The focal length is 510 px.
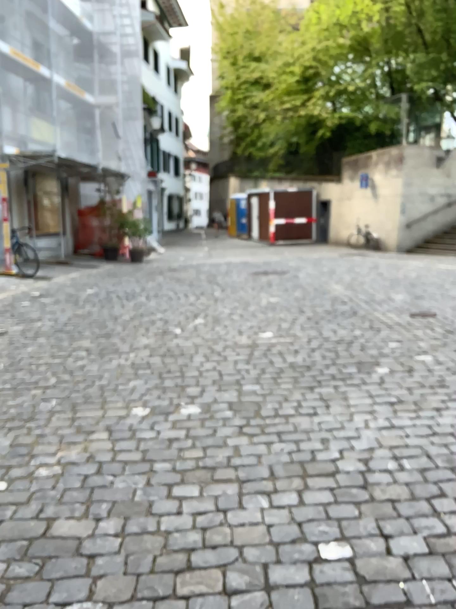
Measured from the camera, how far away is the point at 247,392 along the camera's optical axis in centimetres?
375

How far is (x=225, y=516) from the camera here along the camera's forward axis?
7.45ft

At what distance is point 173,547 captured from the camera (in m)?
2.08

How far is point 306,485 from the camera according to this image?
2.48m

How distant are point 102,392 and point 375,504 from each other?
2250 millimetres

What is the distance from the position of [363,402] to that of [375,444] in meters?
0.62

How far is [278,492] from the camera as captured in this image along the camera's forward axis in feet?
8.00

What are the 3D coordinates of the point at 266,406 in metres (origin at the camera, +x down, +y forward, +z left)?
(0.71, 3.47, -0.25)

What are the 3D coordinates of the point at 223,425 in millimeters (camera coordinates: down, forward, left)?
(769, 3197, 36)

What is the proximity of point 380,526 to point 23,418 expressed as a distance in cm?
241

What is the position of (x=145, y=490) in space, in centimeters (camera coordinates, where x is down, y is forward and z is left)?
(92, 251, 41)

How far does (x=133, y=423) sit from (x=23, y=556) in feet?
4.06

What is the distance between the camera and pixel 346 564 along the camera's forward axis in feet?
6.37

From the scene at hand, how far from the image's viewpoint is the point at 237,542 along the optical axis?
2096 mm

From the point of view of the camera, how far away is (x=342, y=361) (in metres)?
4.32

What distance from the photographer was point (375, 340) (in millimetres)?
4852

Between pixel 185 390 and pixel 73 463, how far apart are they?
1182 millimetres
